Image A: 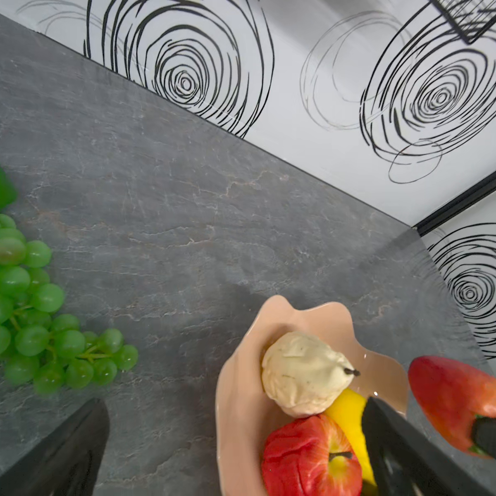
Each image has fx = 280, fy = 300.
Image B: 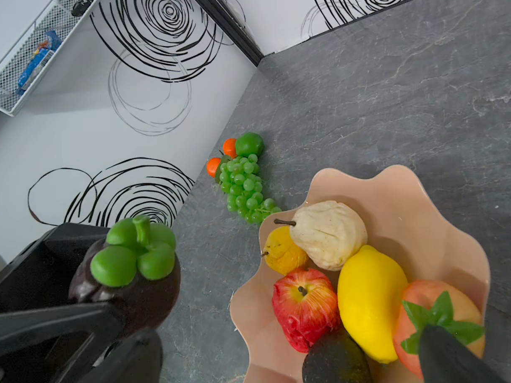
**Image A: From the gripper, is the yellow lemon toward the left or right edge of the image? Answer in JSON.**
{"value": "right"}

